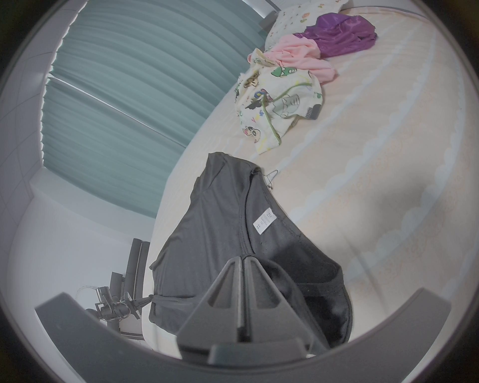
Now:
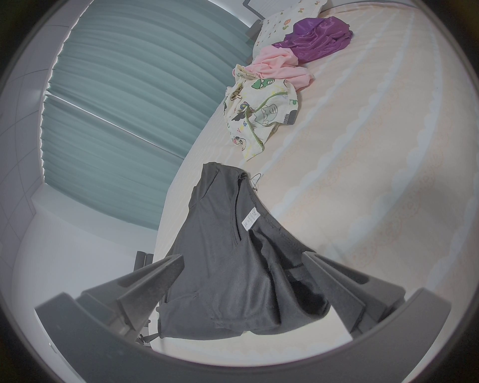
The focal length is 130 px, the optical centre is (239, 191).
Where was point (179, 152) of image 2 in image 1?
[181, 140]
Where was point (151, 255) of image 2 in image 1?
[147, 243]
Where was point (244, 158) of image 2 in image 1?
[256, 152]
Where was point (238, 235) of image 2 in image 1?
[247, 237]
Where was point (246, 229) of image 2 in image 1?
[259, 232]
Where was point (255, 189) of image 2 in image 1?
[270, 187]
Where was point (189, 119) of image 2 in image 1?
[194, 107]
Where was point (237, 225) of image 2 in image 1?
[246, 225]
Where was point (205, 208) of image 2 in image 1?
[208, 202]
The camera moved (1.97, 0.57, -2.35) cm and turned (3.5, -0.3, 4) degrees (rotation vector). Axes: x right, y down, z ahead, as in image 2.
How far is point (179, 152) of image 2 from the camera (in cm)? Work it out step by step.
Same point in image 1: (181, 140)
Lens distortion: too large to triangulate
Depth ≈ 150.7 cm
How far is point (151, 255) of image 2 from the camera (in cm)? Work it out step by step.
Same point in image 1: (147, 243)
Lens distortion: too large to triangulate
Depth ≈ 177.5 cm
